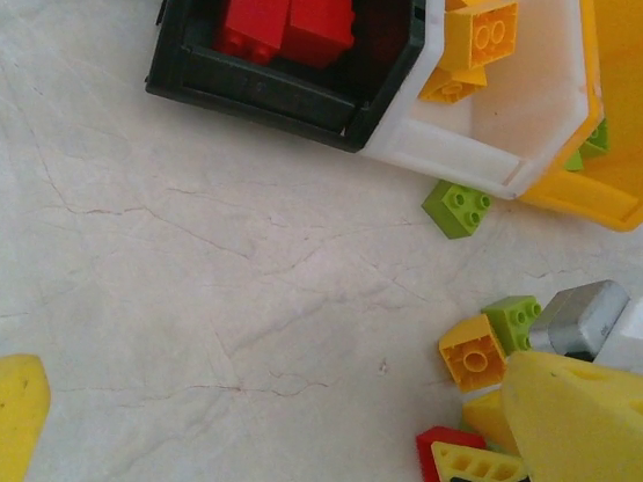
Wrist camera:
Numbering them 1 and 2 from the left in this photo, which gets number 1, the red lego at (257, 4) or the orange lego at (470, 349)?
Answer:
the red lego
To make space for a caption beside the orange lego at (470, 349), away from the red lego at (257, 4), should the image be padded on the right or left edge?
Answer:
right
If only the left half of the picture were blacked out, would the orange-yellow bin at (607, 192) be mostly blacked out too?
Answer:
no
